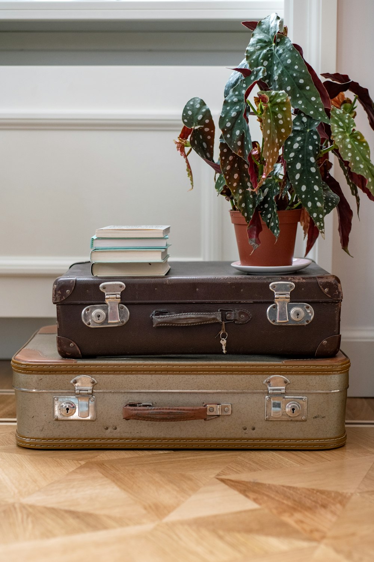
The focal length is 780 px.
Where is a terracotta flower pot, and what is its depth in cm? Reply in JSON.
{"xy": [267, 240], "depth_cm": 161.9}
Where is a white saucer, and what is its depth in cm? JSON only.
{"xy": [273, 268], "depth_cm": 161.2}
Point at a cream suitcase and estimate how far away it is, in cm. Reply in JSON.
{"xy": [177, 402], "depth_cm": 157.0}
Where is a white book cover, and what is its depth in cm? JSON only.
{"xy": [133, 231], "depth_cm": 158.6}
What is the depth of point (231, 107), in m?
1.487
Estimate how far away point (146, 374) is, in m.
1.567
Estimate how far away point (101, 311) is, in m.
1.564
